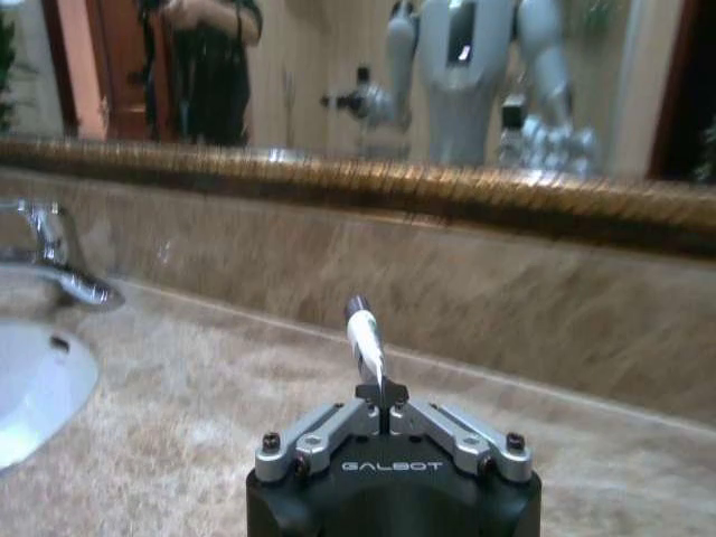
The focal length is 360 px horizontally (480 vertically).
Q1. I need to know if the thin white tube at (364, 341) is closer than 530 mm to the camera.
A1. Yes

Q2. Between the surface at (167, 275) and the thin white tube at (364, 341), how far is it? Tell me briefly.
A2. 466 mm

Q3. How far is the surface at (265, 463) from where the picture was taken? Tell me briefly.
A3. Estimated at 125 mm.

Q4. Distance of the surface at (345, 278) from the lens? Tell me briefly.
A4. Maybe 472 mm.

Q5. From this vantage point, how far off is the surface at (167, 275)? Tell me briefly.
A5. Maybe 588 mm.

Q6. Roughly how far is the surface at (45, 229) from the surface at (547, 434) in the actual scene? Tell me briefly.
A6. Best guess: 678 mm.

